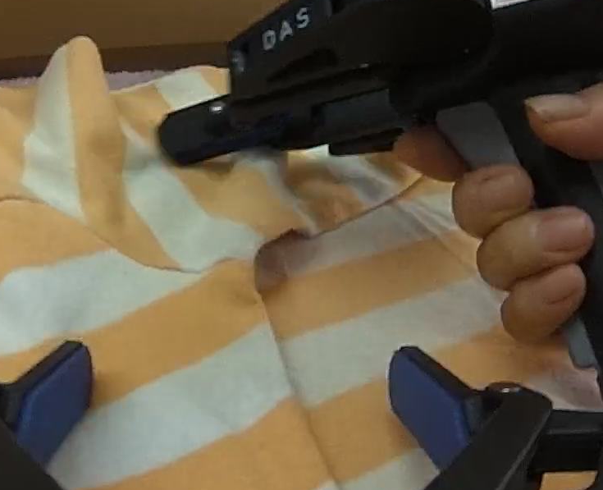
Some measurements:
Depth reading at the point at (247, 52)? -> around 0.181 m
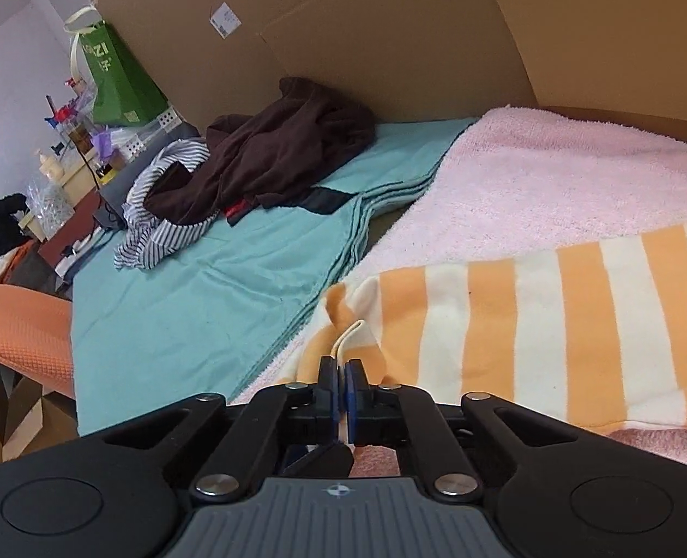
Depth reading at the point at (532, 66)? -> around 0.260 m
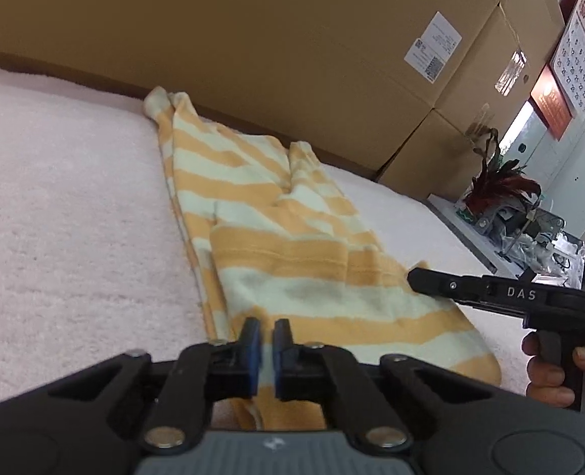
Depth reading at the point at (232, 136)? -> around 0.381 m
